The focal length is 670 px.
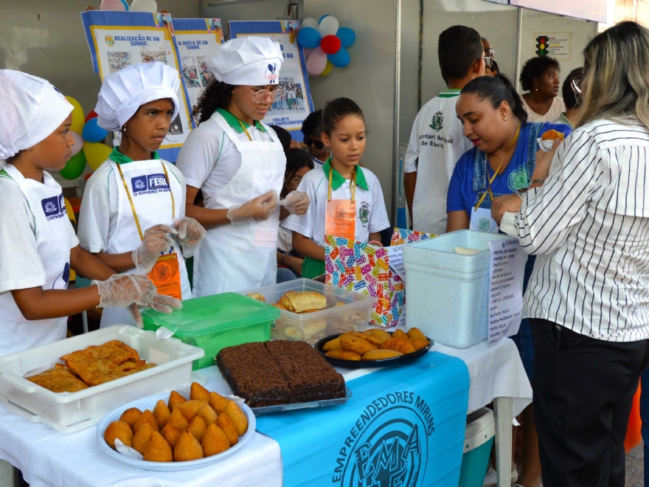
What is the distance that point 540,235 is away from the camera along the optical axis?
1.78m

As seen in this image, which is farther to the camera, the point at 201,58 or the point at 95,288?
the point at 201,58

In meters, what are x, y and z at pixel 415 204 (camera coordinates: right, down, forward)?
(0.51, -0.22, 3.78)

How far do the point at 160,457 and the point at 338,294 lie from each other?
106 centimetres

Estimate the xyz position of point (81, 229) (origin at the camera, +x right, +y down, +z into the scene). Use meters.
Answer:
(-0.83, -0.05, 2.29)

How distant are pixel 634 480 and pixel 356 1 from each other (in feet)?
14.8

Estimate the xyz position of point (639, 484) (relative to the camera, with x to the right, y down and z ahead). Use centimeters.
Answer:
(143, 110, 306)

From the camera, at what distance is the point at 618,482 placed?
2.02 meters

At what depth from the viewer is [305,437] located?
1.55 metres

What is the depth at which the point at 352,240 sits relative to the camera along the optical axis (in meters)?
2.38

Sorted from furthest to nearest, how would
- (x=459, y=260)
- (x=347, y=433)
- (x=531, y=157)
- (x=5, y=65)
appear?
(x=5, y=65) > (x=531, y=157) > (x=459, y=260) > (x=347, y=433)

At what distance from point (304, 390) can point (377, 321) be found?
0.72 meters

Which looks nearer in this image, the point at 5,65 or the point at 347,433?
the point at 347,433

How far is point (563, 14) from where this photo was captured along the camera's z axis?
22.7 ft

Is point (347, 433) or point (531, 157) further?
point (531, 157)

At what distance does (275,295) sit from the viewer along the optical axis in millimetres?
2377

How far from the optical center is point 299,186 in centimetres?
306

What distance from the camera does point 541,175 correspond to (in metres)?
2.10

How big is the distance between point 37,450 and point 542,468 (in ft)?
4.54

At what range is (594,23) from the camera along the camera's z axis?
25.2 ft

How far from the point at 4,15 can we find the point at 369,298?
15.8ft

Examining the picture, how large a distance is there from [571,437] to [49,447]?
4.44 ft

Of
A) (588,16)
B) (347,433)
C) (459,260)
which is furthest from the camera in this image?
(588,16)
